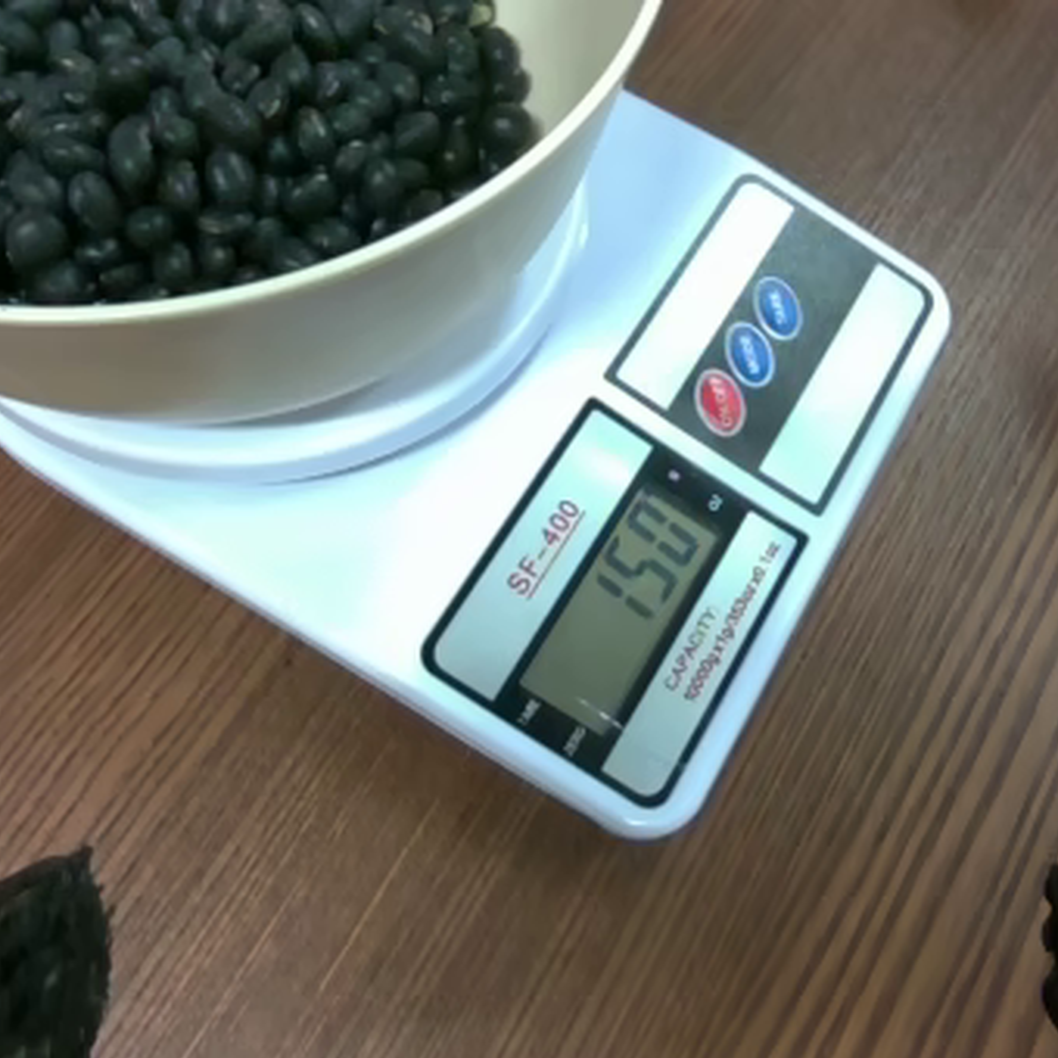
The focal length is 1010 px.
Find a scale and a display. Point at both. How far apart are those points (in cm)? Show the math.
Scale: pixel (539, 527), depth ≈ 20.8 cm
Display: pixel (608, 633), depth ≈ 20.5 cm
Offset across the image ≈ 2.6 cm
Depth offset = 20.8 − 20.5 = 0.3 cm
Straight-line distance = √(offset across the image² + depth offset²) = √(2.6² + 0.3²) = 2.6 cm
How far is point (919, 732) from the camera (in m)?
0.225
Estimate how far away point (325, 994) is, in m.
0.196
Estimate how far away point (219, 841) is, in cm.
20.3
